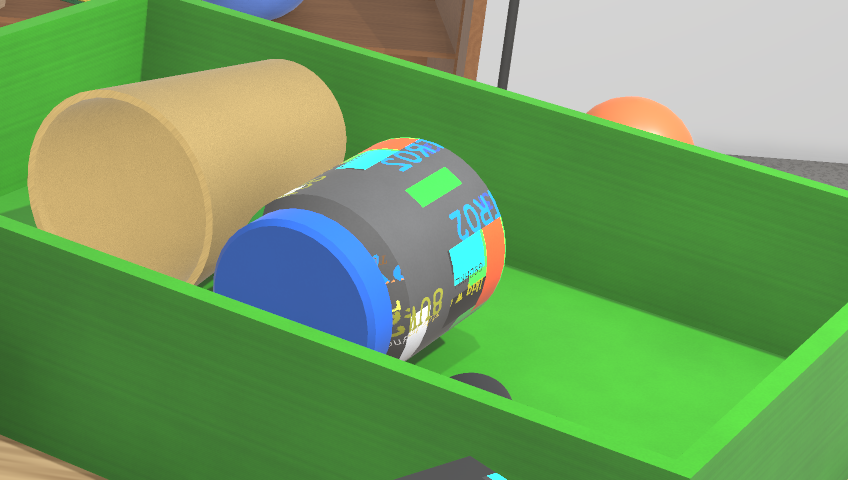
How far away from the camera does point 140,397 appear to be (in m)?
0.694

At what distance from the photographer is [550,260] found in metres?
0.900

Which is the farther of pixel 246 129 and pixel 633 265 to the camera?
pixel 633 265

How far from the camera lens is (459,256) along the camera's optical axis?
779 millimetres

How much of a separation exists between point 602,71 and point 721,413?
2.838 m

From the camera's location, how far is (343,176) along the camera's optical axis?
775 mm

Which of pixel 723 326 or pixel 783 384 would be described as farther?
pixel 723 326

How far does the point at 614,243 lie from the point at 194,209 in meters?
0.172

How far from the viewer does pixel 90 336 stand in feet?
2.287

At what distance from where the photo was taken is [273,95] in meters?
0.852

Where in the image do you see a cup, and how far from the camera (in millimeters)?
(149,179), 878 millimeters

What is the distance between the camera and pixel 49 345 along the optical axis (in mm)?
707

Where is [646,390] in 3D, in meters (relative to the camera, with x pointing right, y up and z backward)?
(0.084, -0.057, -0.815)

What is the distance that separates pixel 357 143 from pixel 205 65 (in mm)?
82

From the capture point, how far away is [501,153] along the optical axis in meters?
0.897

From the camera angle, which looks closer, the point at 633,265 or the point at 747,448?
the point at 747,448

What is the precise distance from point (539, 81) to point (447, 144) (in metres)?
2.717

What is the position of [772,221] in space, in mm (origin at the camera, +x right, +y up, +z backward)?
(136, 7, -845)
